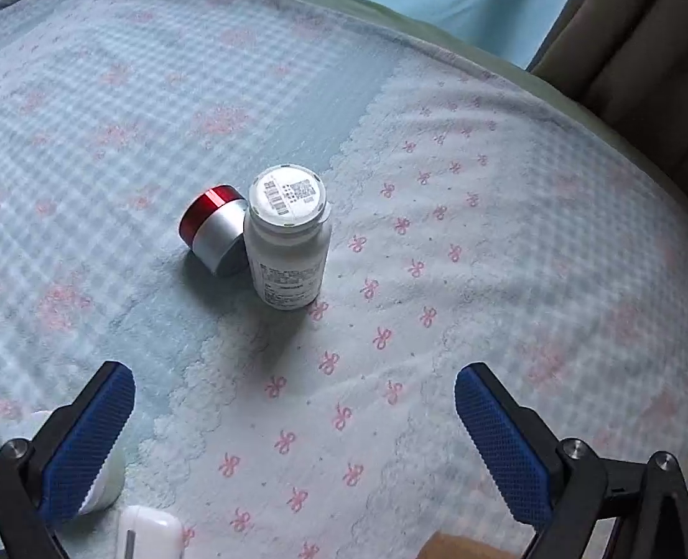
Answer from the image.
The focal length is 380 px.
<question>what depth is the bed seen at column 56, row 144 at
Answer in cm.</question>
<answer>28.7 centimeters, roughly.</answer>
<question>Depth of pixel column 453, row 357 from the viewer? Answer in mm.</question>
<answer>That's 265 millimeters.</answer>
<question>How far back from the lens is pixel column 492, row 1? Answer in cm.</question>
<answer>The depth is 56.8 centimeters.</answer>
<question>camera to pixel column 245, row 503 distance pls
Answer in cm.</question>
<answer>It's about 20.5 centimeters away.</answer>
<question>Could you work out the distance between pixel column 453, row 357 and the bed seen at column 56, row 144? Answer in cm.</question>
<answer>Somewhere around 41.6 centimeters.</answer>
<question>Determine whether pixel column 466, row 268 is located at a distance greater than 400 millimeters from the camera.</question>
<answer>No.</answer>
